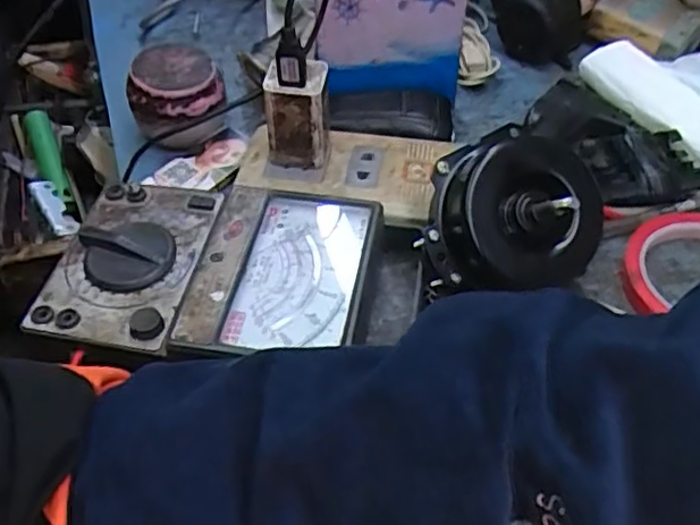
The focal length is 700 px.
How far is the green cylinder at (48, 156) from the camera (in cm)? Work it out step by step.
Opposite edges: (35, 109), (64, 203)
Actual span ≈ 8.5 cm
Span in pixels = √((64 − 35)² + (203 − 109)²) = 98 px
Distance from the camera = focal length × actual span ÷ span in pixels = 700 × 8.5 ÷ 98 = 60.7 cm
